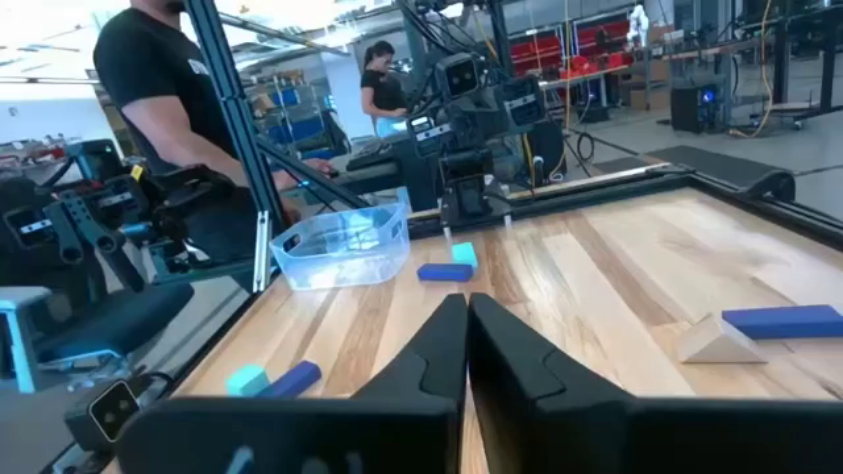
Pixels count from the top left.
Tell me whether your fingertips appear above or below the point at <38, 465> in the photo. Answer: Above.
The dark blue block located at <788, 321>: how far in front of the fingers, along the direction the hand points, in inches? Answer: 7.9 inches.
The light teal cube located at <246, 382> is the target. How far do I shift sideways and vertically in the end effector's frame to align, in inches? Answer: 7.1 inches to the left, then 8.3 inches down.
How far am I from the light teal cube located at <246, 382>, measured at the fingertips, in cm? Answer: 36.1 centimetres.
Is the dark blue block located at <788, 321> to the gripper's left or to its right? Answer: Right.
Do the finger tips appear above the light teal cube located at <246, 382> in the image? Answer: Yes.
